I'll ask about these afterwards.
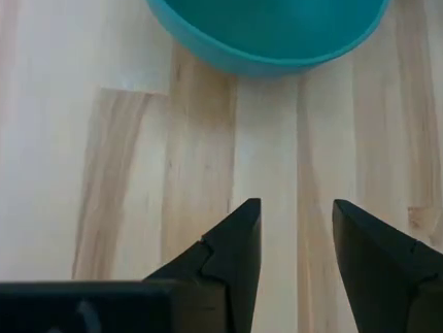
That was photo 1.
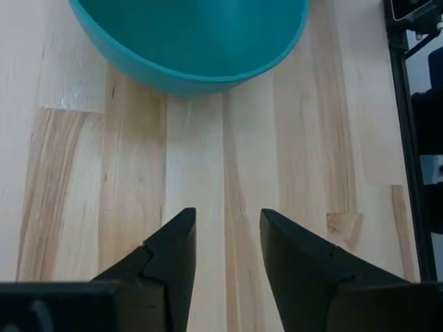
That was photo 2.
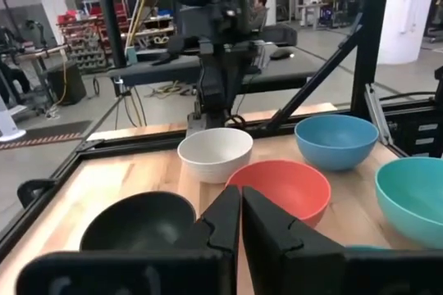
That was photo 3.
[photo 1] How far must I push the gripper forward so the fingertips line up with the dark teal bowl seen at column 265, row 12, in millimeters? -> 159
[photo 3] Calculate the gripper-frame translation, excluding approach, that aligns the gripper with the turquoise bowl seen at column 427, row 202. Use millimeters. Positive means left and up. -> [-302, -149]
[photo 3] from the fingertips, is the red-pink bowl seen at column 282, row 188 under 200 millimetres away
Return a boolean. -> False
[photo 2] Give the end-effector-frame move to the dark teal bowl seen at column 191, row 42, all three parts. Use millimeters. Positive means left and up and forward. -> [19, 69, 152]
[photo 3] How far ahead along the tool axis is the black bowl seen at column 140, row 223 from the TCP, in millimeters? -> 248
